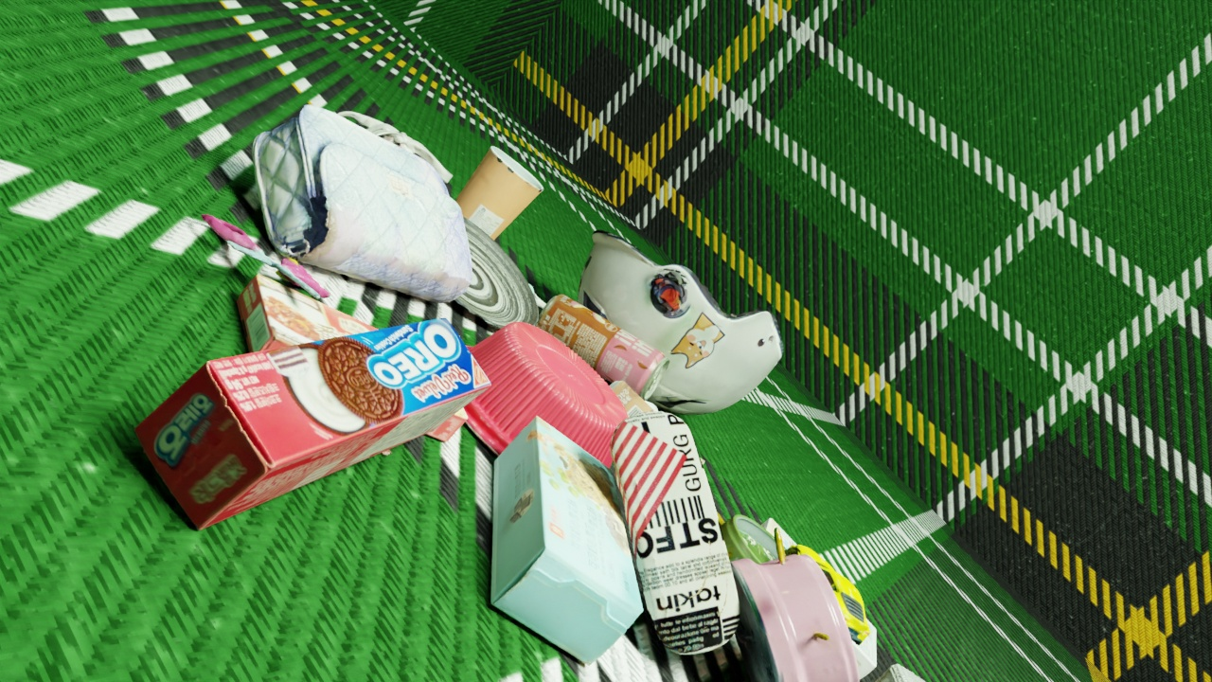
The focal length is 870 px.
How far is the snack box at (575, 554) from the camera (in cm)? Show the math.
Endpoints: (532, 419), (584, 663)
True span ≈ 16.1 cm
Span in the image = √((584 - 532)² + (663 - 419)²) = 249 px
Depth = focal length · true span / span in the image = 870 · 16.1 / 249 = 56.3 cm
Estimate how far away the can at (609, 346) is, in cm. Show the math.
Endpoints: (542, 311), (658, 380)
True span ≈ 15.0 cm
Span in the image = √((658 - 542)² + (380 - 311)²) = 135 px
Depth = focal length · true span / span in the image = 870 · 15.0 / 135 = 96.7 cm
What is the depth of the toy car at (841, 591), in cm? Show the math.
Endpoints: (795, 544), (868, 636)
True span ≈ 9.7 cm
Span in the image = √((868 - 795)² + (636 - 544)²) = 117 px
Depth = focal length · true span / span in the image = 870 · 9.7 / 117 = 72.1 cm
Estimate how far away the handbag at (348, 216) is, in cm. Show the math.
Endpoints: (254, 167), (466, 233)
True span ≈ 18.9 cm
Span in the image = √((466 - 254)² + (233 - 167)²) = 222 px
Depth = focal length · true span / span in the image = 870 · 18.9 / 222 = 74.1 cm
